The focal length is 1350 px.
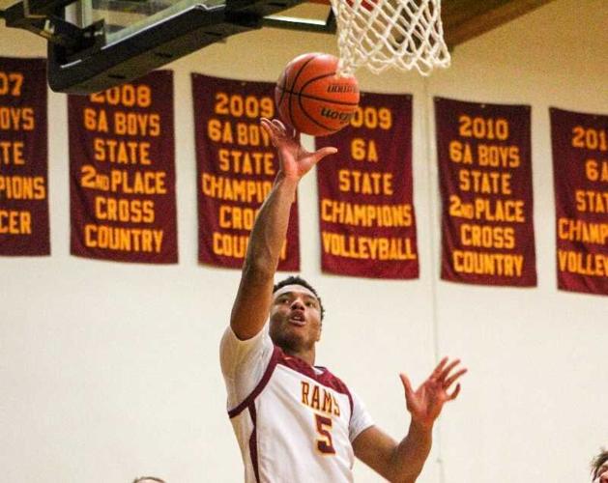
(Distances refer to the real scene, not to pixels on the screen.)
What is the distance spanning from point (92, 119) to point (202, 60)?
3.47ft

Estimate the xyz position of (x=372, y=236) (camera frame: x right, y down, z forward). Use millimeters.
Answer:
(548, -42, 10766)

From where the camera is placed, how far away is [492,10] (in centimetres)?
1045

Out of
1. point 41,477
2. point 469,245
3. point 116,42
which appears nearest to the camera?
point 116,42

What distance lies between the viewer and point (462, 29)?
1087cm

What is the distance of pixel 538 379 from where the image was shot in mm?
11047

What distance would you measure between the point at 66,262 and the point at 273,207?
493cm

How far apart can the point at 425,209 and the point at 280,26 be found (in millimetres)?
4917

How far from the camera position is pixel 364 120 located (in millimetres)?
10969

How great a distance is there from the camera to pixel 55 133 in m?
9.98

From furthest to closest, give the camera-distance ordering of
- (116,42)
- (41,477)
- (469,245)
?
(469,245)
(41,477)
(116,42)

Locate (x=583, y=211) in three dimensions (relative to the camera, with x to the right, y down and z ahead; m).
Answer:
(2.38, -0.26, 11.48)

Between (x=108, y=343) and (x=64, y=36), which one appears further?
(x=108, y=343)

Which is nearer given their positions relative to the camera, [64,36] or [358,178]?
[64,36]

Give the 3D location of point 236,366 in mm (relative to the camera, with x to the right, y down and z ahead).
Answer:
(-264, 488, 5258)

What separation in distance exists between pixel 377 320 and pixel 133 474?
7.66 ft

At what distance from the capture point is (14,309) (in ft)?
31.4

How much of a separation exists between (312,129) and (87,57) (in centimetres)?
119

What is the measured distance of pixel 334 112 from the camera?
564cm

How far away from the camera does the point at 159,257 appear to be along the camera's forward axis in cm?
1005

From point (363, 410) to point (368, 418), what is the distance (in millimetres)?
44

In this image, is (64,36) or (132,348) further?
(132,348)

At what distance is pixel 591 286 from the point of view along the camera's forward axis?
11.4 metres
